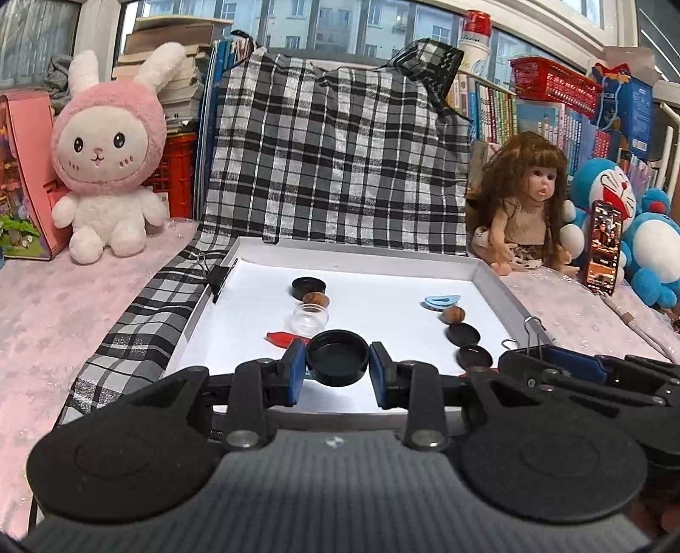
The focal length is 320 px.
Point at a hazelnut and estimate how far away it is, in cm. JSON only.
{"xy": [453, 315], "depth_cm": 29.0}
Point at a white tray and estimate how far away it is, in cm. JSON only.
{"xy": [495, 284], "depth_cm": 33.2}
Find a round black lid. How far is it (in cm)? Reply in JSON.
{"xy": [337, 356], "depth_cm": 16.0}
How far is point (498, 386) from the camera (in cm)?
8.2
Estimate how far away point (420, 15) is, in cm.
57.5
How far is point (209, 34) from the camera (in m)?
0.360
